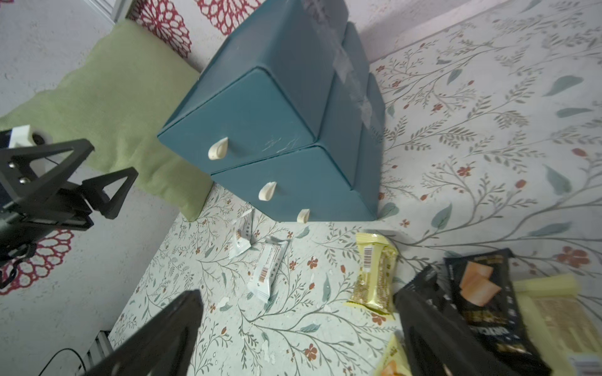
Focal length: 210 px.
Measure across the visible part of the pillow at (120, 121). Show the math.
Physical size ≈ 37.5 cm
Edge pixels: (97, 170), (160, 40)
Size in the image = √((160 - 97)² + (170 - 40)²) = 144 px
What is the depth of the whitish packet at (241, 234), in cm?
41.5
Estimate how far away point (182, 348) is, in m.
0.086
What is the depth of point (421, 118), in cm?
31.9
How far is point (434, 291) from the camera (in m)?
0.188
